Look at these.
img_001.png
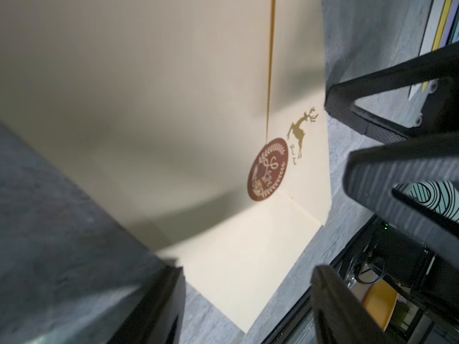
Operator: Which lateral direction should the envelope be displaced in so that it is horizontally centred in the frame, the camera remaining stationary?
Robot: right
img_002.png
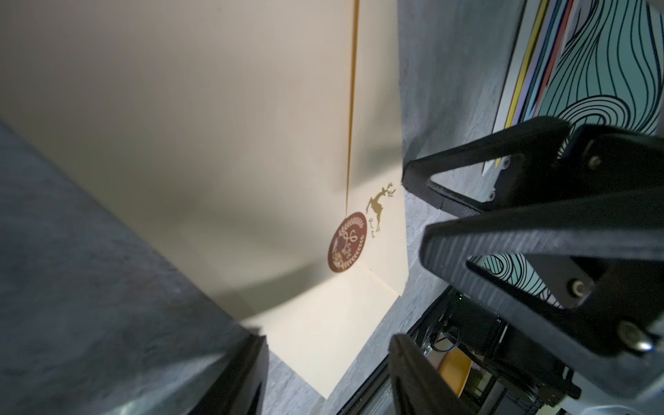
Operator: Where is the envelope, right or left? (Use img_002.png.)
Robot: left
